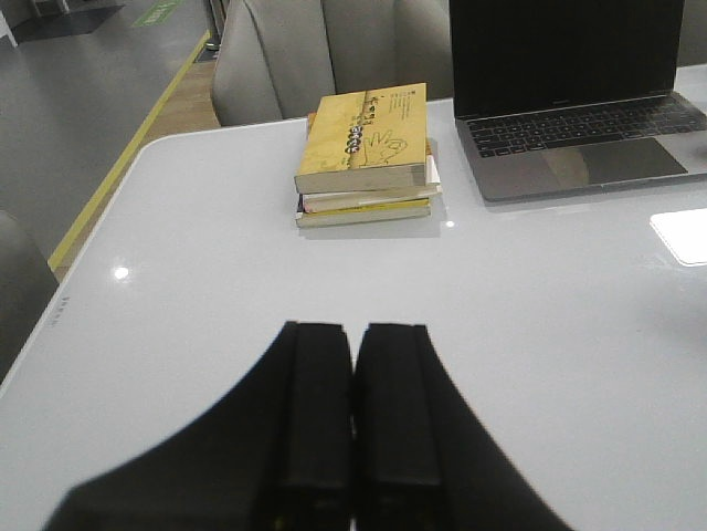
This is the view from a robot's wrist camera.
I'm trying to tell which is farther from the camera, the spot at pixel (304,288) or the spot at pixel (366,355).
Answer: spot at pixel (304,288)
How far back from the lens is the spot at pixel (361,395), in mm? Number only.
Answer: 93
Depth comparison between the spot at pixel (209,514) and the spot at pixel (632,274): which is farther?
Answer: spot at pixel (632,274)
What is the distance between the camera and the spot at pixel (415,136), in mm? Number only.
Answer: 615
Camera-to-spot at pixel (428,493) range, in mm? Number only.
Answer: 70
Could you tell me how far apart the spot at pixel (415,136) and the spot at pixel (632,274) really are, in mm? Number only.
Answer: 264
